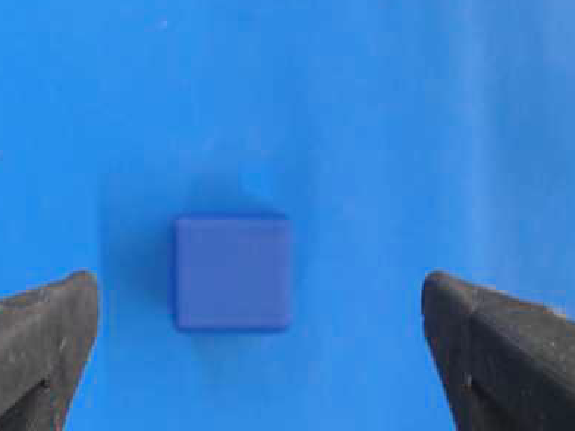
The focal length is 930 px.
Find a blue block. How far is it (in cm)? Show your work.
Location: (232, 271)
Opposite edges: (170, 270), (292, 270)
Size in the image = 292 − 170 = 122 px
Physical size ≈ 4.0 cm
Distance = focal length × physical size / size in the image = 930 × 4.0 / 122 = 30.5 cm
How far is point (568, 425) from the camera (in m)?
0.10
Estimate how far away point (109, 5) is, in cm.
33.9
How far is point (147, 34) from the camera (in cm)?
34.1
